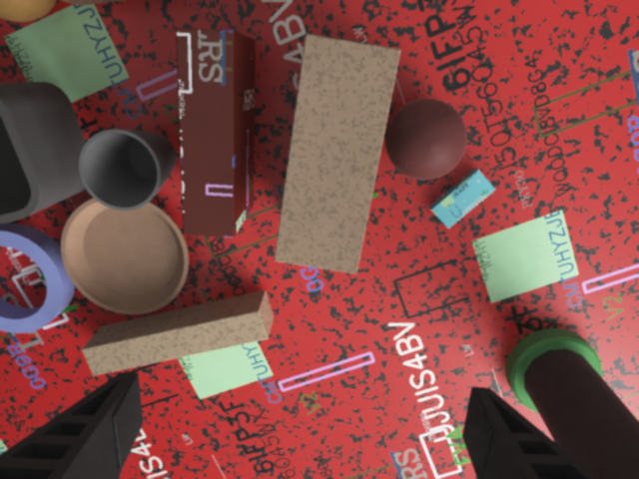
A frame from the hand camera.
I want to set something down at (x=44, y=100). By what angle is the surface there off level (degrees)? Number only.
90

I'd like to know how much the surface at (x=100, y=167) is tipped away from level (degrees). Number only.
83

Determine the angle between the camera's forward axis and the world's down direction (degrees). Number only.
18

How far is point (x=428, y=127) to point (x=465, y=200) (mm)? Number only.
99

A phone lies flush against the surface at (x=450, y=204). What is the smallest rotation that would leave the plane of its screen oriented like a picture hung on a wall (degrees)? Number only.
90

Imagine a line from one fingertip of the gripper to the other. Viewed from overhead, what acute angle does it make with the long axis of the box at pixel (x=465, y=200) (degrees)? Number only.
46

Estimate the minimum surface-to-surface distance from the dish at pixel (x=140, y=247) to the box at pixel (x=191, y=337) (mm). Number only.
11

